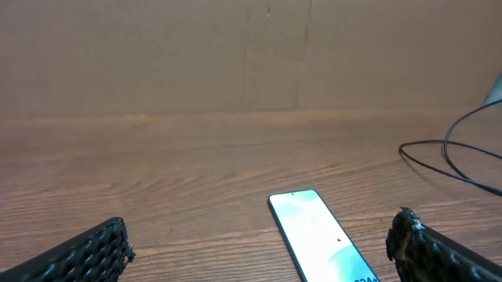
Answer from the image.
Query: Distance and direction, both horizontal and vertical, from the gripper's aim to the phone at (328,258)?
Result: 3 inches to the right, 7 inches down
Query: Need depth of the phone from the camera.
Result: approximately 11 inches
